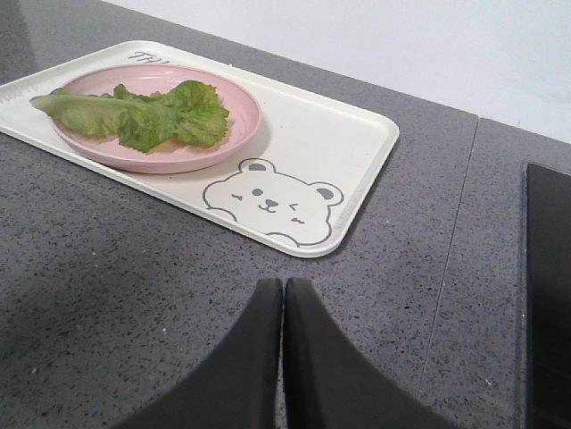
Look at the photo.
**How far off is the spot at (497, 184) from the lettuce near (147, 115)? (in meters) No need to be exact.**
0.36 meters.

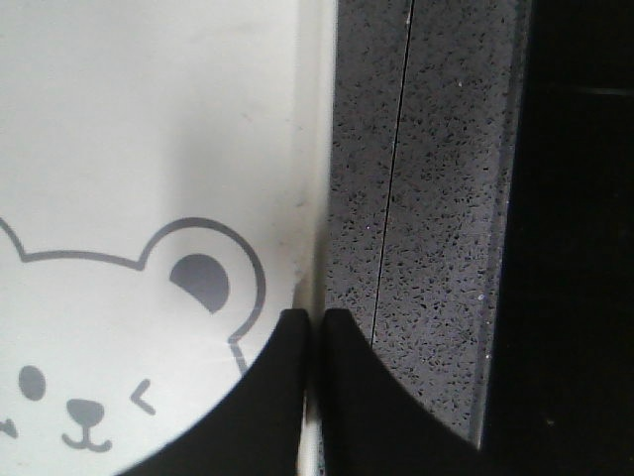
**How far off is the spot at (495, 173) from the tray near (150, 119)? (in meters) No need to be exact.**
0.19 meters.

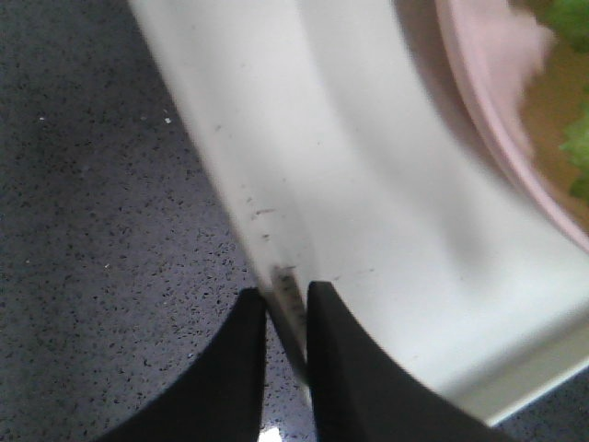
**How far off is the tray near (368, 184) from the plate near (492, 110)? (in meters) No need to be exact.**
0.04 meters.

